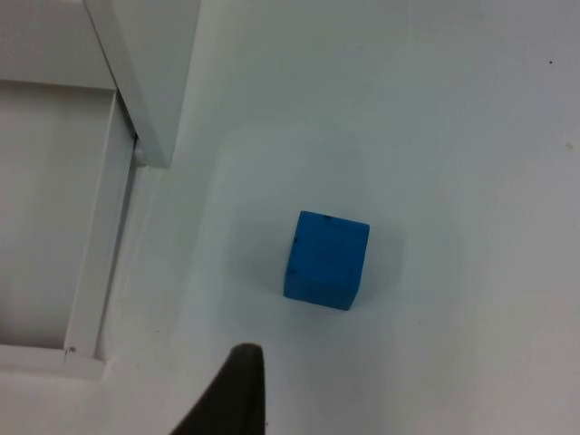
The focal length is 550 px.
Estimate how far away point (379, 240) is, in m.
0.436
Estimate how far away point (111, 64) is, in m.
0.348
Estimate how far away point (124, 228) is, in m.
0.433
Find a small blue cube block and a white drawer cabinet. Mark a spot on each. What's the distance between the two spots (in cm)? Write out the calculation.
Small blue cube block: pixel (325, 259), depth ≈ 37.2 cm
White drawer cabinet: pixel (149, 63), depth ≈ 38.5 cm
Difference across the image ≈ 18.1 cm
Depth difference = 38.5 − 37.2 = 1.3 cm
Straight-line distance = √(difference across the image² + depth difference²) = √(18.1² + 1.3²) = 18.1 cm
